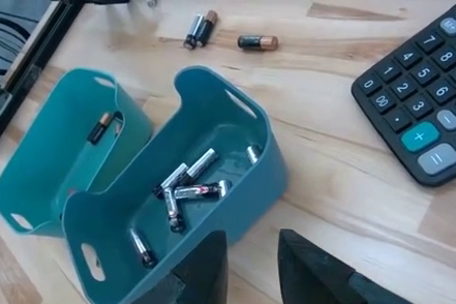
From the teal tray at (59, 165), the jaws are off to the right as seen in the photo.
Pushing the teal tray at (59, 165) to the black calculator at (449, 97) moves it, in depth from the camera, closer
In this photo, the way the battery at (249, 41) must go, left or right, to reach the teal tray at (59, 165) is left.
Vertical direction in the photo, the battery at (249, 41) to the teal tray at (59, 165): down.
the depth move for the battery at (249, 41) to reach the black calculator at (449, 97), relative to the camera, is closer
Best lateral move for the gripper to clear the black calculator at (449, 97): left.
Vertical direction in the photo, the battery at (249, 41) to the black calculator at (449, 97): down.
